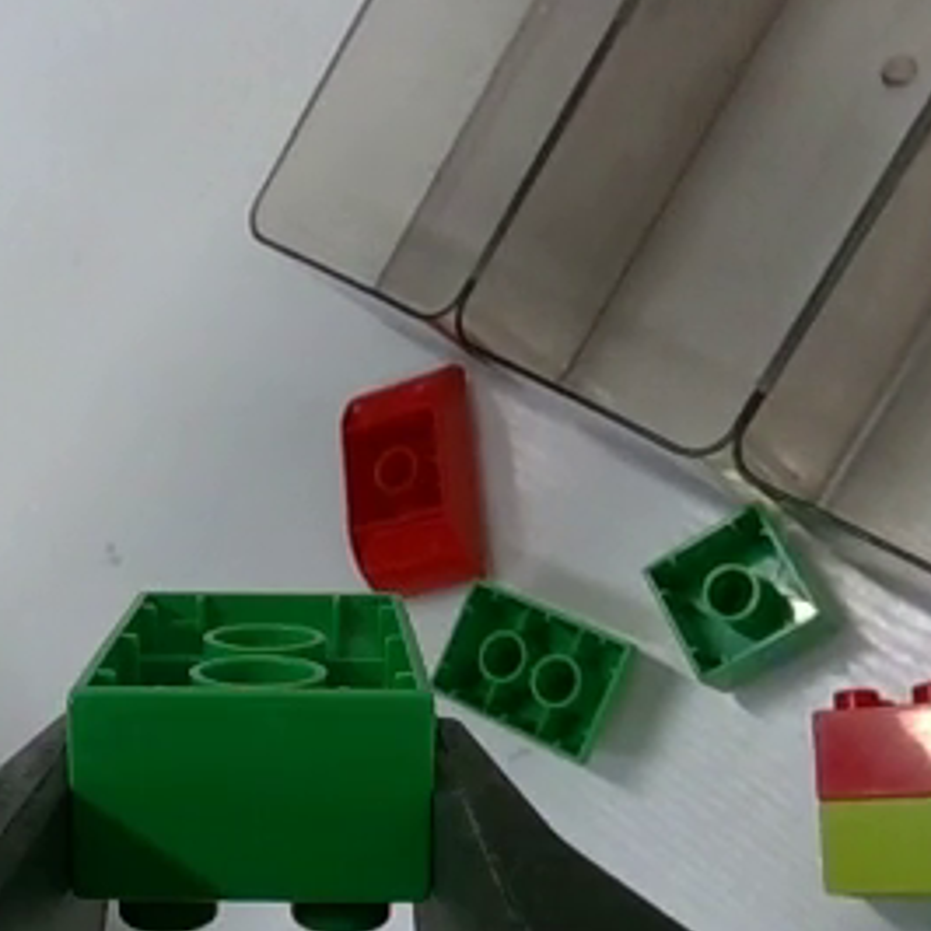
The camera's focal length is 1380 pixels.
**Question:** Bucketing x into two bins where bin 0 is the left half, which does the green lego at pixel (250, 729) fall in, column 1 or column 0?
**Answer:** Column 0

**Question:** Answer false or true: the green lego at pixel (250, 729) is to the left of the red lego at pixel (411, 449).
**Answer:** True

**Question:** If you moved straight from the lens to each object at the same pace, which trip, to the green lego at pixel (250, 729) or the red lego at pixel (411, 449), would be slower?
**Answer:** The red lego

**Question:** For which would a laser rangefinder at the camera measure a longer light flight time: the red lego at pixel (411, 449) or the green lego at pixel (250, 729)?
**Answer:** The red lego

